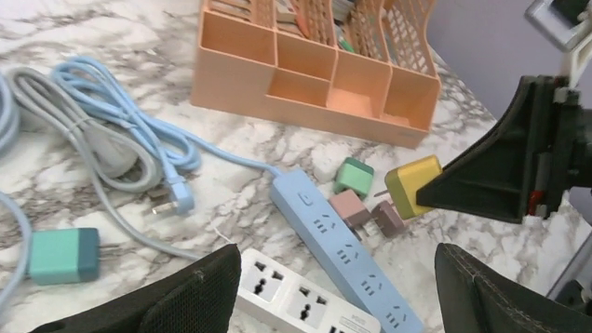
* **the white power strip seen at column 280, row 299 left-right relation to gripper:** Left.
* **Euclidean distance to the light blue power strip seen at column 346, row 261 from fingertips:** 11.4 inches.
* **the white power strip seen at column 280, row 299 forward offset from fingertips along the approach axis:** 3.6 inches.
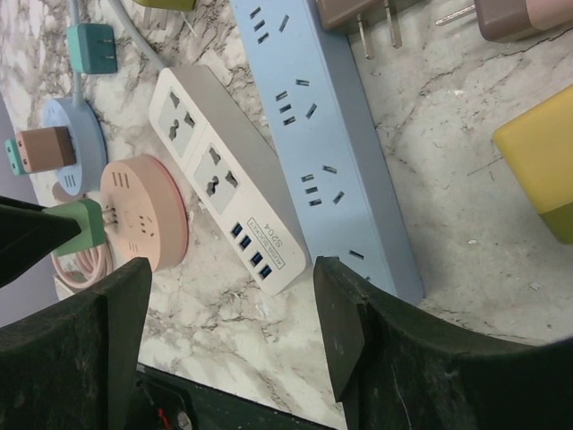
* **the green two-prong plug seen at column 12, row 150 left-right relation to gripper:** Left.
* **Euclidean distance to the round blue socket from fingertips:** 12.9 inches.
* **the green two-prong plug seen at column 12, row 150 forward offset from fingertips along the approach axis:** 9.6 inches.
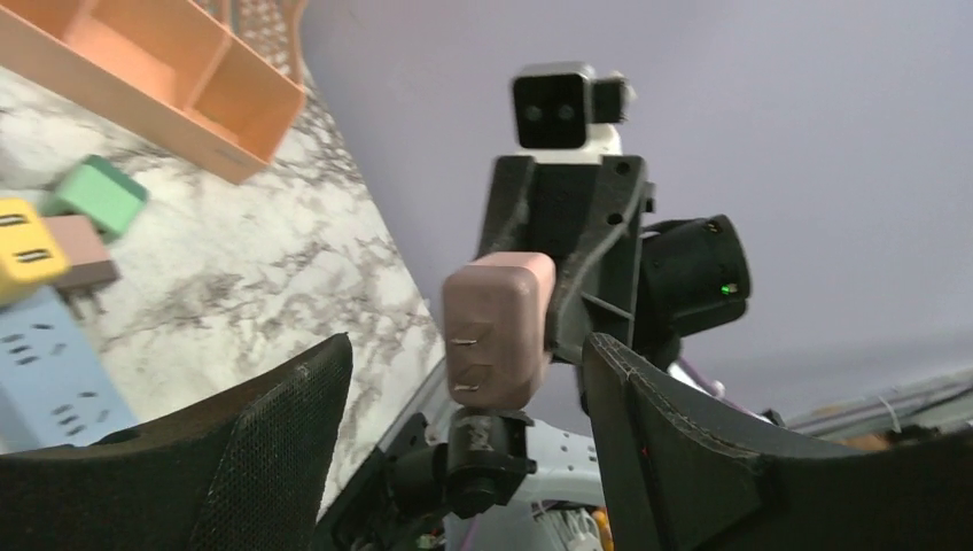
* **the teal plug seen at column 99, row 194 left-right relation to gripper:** Left.
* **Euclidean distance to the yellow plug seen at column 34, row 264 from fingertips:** 8.5 inches.
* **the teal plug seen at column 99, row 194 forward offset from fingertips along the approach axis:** 6.5 inches.
